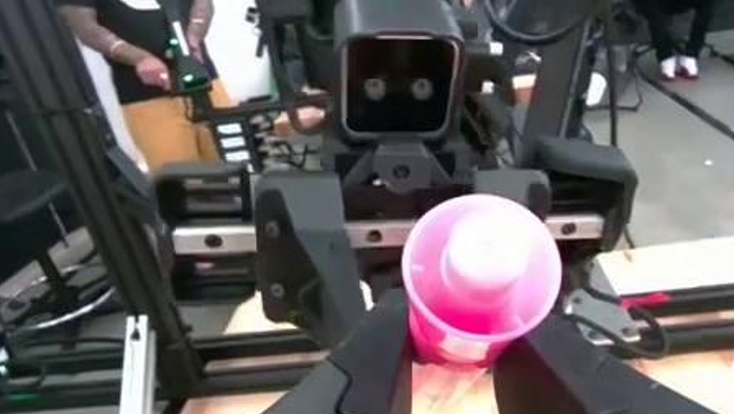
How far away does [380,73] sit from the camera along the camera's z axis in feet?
0.650

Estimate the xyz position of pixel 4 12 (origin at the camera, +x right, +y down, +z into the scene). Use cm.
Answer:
(-25.2, -13.5, 39.6)

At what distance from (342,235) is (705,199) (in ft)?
8.493

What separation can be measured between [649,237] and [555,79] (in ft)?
6.384

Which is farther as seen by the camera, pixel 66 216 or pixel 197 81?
pixel 66 216

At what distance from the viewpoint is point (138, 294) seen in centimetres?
49.3

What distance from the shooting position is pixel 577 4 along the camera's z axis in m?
0.408

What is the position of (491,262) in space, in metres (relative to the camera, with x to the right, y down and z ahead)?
(0.017, 0.007, 0.069)

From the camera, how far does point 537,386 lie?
74mm

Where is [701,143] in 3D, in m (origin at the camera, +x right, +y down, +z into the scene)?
(1.830, -0.346, 2.779)

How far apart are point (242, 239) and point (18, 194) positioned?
87.93 inches

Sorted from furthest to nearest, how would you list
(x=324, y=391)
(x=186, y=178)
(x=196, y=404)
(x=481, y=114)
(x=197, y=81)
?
(x=197, y=81) > (x=196, y=404) > (x=481, y=114) > (x=186, y=178) > (x=324, y=391)

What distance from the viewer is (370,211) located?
209mm

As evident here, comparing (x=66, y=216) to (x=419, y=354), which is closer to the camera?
(x=419, y=354)

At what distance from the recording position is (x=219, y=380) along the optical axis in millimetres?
542

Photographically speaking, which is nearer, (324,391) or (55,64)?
(324,391)

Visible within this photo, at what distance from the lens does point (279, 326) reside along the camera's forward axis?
0.610m

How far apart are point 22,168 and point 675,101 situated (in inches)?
148.03

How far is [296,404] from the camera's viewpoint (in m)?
0.062

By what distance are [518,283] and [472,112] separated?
23.7 centimetres

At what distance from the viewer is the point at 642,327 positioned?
478 millimetres

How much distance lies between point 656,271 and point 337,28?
0.516m

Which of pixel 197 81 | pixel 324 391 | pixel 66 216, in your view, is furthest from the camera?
pixel 66 216
